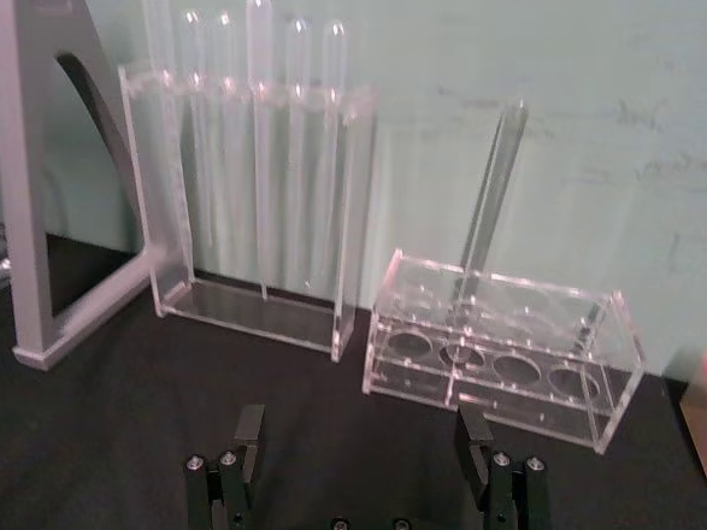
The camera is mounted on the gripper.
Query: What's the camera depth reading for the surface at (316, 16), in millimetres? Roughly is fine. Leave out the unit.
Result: 308
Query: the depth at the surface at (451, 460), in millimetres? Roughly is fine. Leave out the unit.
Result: 278
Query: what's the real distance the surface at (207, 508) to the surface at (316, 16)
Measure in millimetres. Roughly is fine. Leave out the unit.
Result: 293
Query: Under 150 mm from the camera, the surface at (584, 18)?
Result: No
